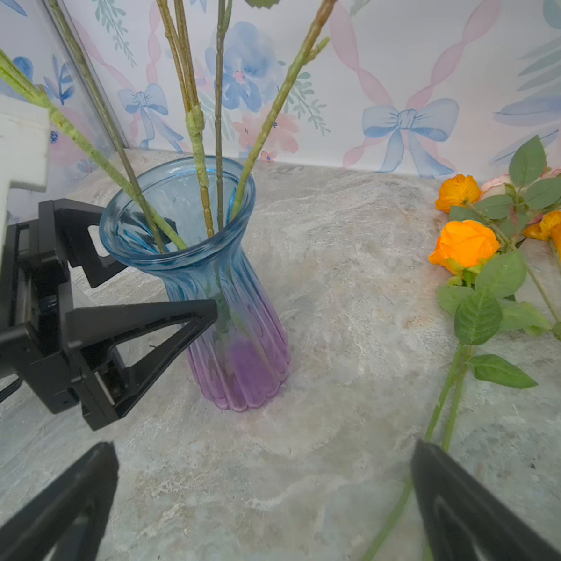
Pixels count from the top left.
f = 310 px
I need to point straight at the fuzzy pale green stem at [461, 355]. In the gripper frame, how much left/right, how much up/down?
20.7 cm to the right, 12.3 cm down

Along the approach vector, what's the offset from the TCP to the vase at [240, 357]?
around 15.0 cm

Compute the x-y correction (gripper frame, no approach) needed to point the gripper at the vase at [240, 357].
1.8 cm to the left, 8.8 cm down

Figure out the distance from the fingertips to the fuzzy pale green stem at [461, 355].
around 30.8 cm

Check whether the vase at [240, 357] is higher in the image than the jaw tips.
yes

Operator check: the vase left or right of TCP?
left

